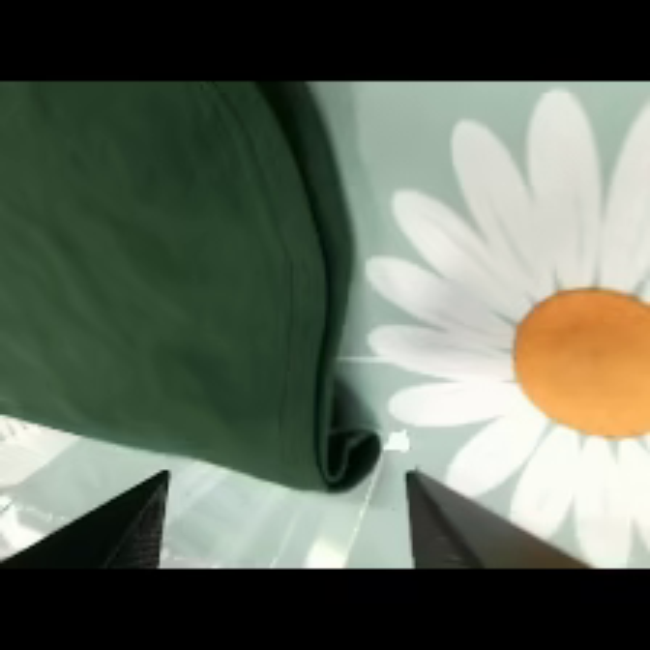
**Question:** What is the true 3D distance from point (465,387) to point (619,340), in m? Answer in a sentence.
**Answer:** Point (619,340) lies at a distance from point (465,387) of about 0.043m.

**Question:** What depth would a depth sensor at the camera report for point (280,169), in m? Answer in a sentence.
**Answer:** The camera sees point (280,169) at a depth of 0.177m.

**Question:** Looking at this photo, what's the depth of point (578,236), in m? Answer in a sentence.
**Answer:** Point (578,236) lies at roughly 0.144m from the camera.

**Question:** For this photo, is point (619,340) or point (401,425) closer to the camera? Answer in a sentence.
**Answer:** For point (619,340) versus point (401,425), closer to the camera is point (619,340).

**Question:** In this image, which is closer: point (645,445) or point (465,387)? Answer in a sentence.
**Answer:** Of point (645,445) and point (465,387), the shallower in depth is point (645,445).

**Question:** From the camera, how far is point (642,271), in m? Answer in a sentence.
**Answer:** The camera sees point (642,271) at a depth of 0.140m.

